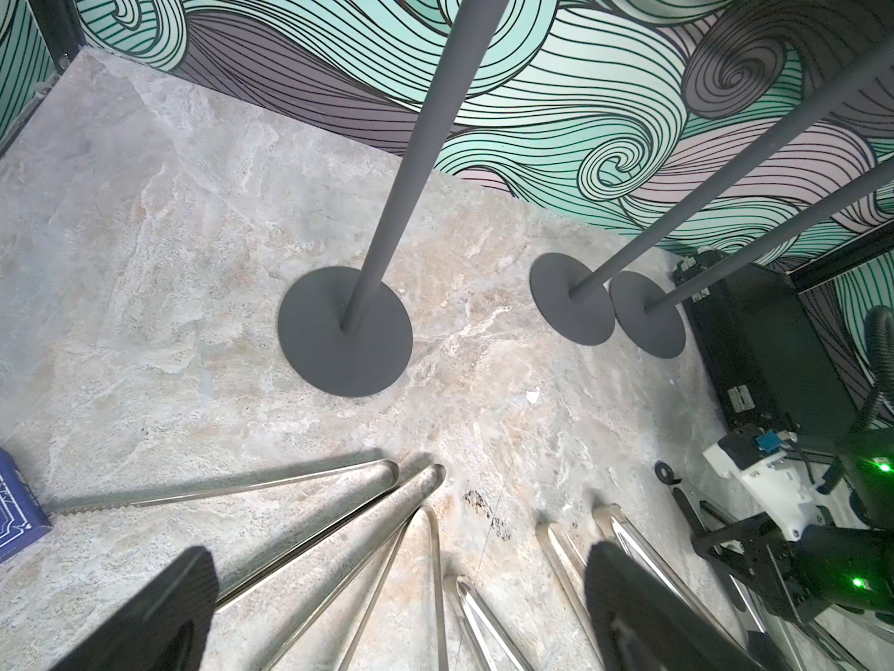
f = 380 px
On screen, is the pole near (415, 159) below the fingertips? No.
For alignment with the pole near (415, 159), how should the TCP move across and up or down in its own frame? 0.010 meters right; 0.078 meters up.
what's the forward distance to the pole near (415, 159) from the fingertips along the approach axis 0.185 meters.
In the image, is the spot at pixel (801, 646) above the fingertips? No.
